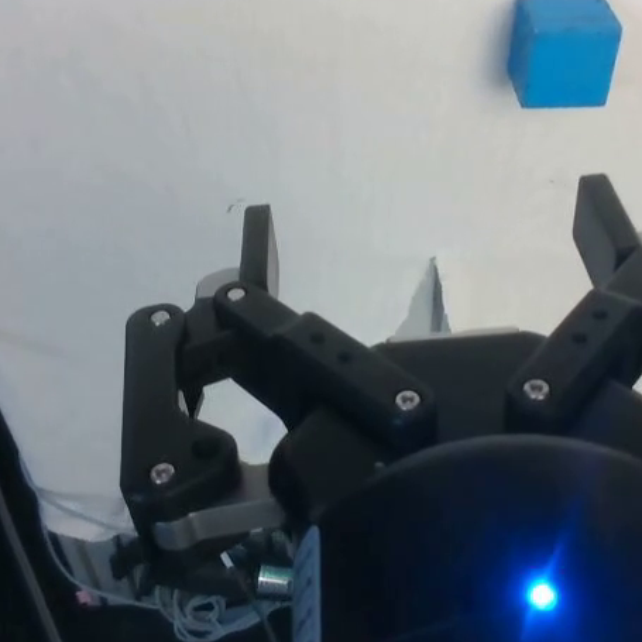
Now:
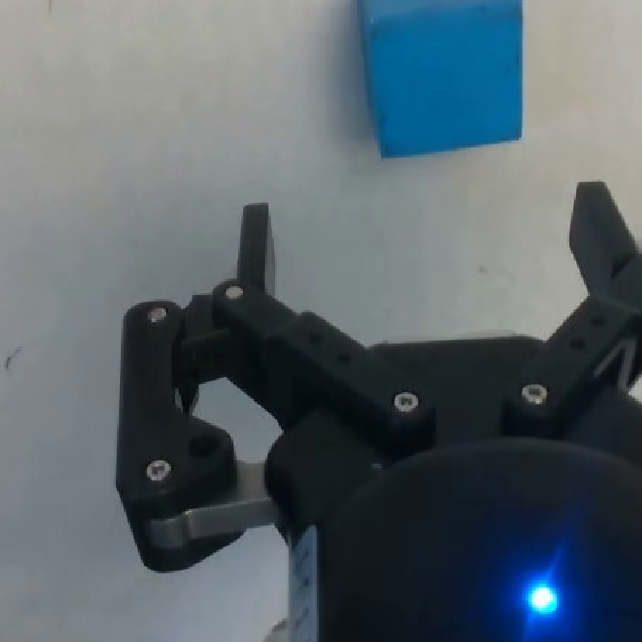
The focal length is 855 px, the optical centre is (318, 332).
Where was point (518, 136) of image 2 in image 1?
[603, 104]
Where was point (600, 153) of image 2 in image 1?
[641, 116]
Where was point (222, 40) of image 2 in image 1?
[428, 19]
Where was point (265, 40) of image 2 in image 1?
[454, 22]
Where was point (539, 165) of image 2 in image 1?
[602, 119]
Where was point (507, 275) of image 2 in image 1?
[566, 188]
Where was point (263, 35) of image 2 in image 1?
[453, 20]
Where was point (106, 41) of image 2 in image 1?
[357, 12]
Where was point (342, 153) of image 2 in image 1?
[482, 97]
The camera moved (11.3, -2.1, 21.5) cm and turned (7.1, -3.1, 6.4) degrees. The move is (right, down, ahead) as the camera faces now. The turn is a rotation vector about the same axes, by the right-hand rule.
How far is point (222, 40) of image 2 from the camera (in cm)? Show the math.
In image 1: (428, 19)
Lens distortion: small
Corrected for the turn = (428, 19) rotated by (-7.1, 3.1, -6.4) degrees = (442, 120)
Shift in x = 442 - 222 = 220 px
Pixels from centre = 442 - 318 = 124 px
Depth = (focal length · move right - pixels from centre · move ahead) / shift = (855 · 11.3 - 124 · 21.5) / 220 = (9661.5 - 2666) / 220 = 6995.5 / 220 = 31.8 cm
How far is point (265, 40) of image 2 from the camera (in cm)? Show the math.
In image 1: (454, 22)
Lens distortion: small
Corrected for the turn = (454, 22) rotated by (-7.1, 3.1, -6.4) degrees = (467, 120)
Shift in x = 467 - 265 = 202 px
Pixels from centre = 467 - 318 = 149 px
Depth = (focal length · move right - pixels from centre · move ahead) / shift = (855 · 11.3 - 149 · 21.5) / 202 = (9661.5 - 3203.5) / 202 = 6458 / 202 = 32.0 cm
